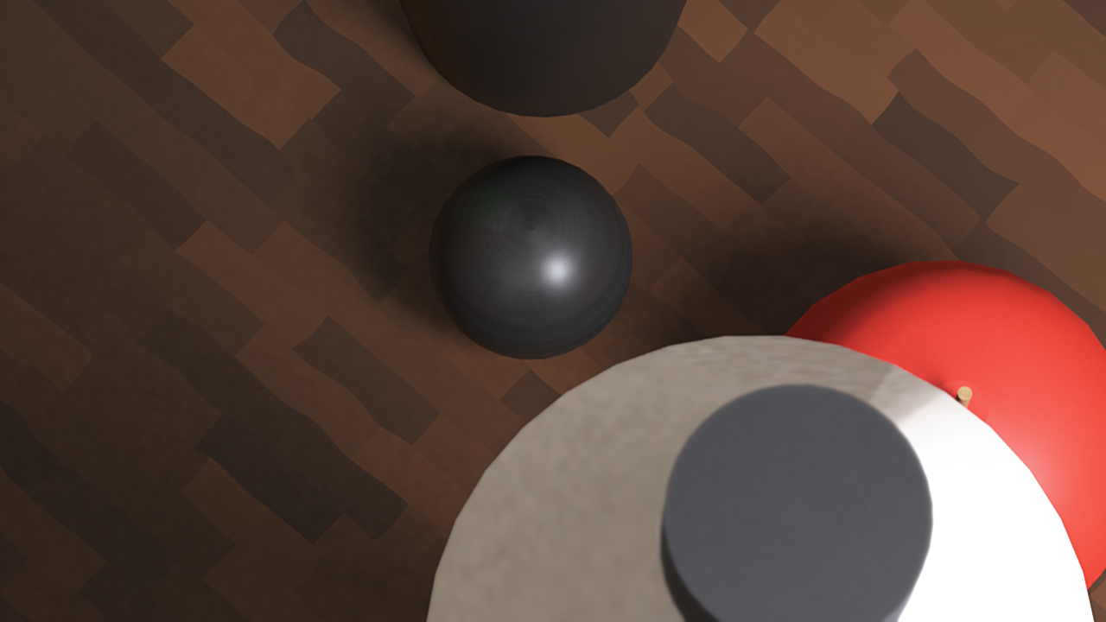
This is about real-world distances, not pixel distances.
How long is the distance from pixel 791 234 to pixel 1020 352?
8.7 centimetres

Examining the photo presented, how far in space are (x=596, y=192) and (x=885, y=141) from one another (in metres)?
0.070

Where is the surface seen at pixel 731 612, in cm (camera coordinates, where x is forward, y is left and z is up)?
(41.0, -2.0, -3.3)

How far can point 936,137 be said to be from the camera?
29.77 inches

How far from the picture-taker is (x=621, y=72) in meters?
0.738

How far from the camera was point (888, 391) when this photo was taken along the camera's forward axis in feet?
1.584

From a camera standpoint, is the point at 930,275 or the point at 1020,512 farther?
the point at 930,275

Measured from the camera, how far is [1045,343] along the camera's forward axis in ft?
2.225

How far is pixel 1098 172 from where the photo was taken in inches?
29.69

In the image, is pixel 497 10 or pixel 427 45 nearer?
pixel 497 10

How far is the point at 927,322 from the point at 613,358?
86 mm

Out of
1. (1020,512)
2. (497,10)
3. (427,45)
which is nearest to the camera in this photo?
(1020,512)

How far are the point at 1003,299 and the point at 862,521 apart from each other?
0.275 metres

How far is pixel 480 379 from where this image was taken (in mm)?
741

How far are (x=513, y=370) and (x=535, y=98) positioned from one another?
54 mm

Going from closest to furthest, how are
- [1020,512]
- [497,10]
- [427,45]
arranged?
[1020,512], [497,10], [427,45]

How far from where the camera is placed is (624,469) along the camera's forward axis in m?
0.458

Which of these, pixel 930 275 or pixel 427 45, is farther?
pixel 427 45

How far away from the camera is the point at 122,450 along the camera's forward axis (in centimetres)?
73.7

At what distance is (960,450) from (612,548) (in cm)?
5.5

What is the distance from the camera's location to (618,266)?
71.7 centimetres

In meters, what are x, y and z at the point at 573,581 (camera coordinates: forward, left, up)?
(0.454, -0.002, -0.033)

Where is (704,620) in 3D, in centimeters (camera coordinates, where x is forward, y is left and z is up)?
(41.6, -1.7, -3.4)
